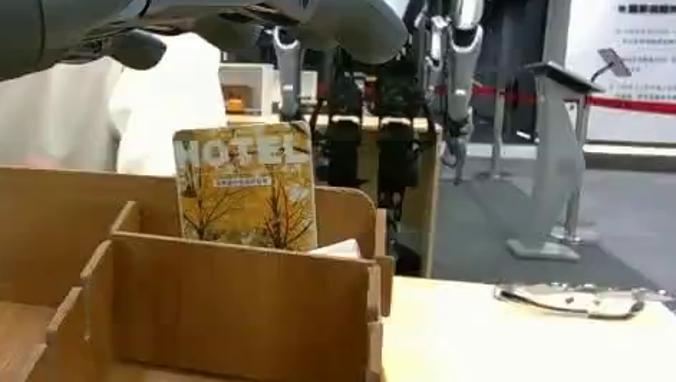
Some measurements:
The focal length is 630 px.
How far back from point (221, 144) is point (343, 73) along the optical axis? Roughly 75.9 inches.
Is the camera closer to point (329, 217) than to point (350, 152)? Yes.
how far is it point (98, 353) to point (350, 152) Roughly 81.2 inches.
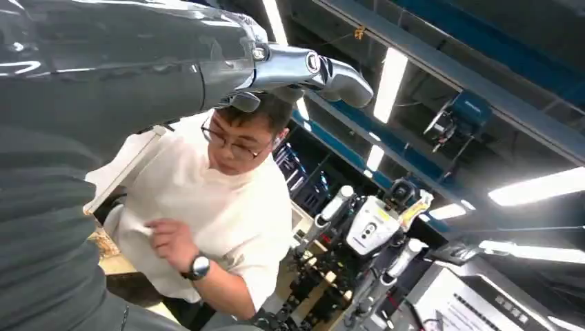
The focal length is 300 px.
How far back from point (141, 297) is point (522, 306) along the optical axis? Roughly 214.9 inches.
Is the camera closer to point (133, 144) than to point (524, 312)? Yes.
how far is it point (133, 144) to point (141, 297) Roughly 12.5 inches.
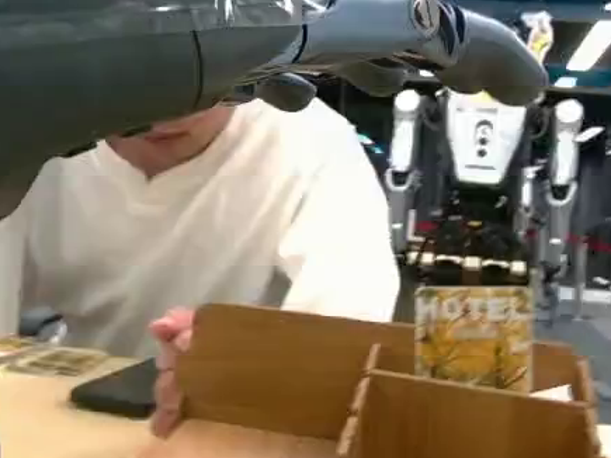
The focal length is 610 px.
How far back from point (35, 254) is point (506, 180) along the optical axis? Roughly 49.9 inches.
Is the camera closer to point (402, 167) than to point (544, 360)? No.
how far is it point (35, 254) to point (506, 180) Roughly 64.3 inches.
